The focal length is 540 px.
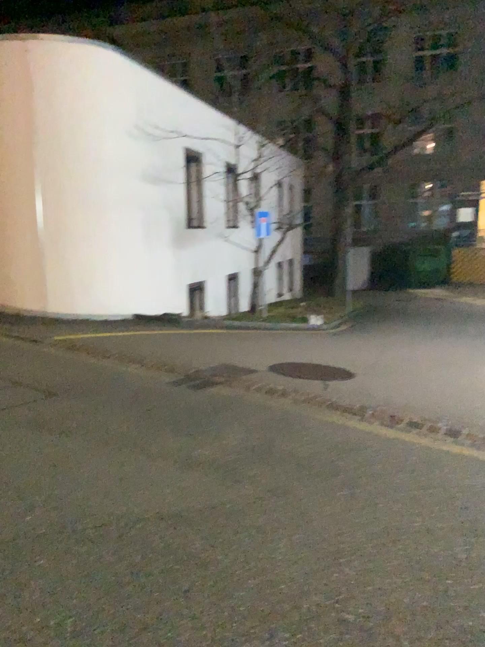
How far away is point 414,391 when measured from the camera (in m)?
4.97

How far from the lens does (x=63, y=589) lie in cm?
229

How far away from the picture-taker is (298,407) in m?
4.82

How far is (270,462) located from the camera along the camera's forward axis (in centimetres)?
365

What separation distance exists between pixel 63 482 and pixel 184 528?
2.97ft

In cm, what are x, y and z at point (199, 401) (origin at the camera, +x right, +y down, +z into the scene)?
(-38, 77, 488)

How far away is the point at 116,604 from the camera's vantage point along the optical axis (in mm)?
2207

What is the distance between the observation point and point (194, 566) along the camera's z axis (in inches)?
97.3

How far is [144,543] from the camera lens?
264 centimetres

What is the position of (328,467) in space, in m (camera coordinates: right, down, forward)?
(0.58, 1.01, 3.60)

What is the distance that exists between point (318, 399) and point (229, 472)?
173cm

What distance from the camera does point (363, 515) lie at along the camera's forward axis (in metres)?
2.97

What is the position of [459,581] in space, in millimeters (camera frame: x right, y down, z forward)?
(992, 1204, 2447)

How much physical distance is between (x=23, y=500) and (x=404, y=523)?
2109mm

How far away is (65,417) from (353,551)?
2623 millimetres

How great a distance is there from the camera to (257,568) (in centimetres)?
247

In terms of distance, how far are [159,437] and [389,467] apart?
5.43 ft
